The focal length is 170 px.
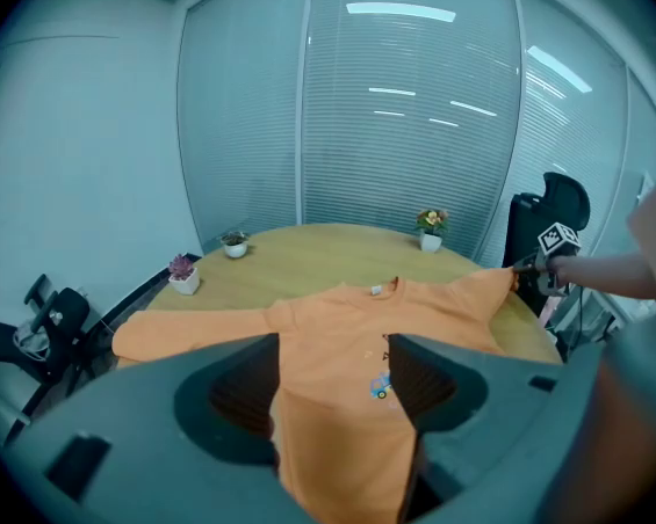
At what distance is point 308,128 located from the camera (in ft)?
2.487

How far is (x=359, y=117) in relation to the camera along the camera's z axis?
671 mm

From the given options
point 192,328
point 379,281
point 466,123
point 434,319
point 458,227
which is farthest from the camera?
point 458,227

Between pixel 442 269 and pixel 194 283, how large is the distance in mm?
680

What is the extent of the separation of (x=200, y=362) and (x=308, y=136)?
1.006 meters

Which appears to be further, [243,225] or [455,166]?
[243,225]

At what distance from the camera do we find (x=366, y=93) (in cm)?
59.5

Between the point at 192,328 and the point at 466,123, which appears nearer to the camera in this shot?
the point at 192,328

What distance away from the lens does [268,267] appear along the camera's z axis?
45.7 centimetres

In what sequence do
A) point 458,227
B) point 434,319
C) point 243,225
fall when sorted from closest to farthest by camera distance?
point 434,319
point 458,227
point 243,225

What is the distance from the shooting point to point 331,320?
12.62 inches

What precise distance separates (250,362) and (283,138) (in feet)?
3.409

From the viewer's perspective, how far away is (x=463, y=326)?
30.4 centimetres

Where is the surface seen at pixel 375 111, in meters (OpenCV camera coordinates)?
(0.215, -0.703, 0.636)

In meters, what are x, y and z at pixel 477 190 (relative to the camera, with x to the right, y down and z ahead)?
(0.763, -0.357, 0.674)

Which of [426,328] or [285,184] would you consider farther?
[285,184]

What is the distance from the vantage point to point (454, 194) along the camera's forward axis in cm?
72.7

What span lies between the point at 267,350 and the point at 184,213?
179.2cm

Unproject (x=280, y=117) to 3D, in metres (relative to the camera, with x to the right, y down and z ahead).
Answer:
(-0.264, -0.758, 0.742)

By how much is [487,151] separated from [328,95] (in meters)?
0.829

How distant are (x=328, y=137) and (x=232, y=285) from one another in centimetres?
81.2

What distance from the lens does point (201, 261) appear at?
455mm

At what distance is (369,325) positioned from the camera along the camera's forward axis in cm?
31.6
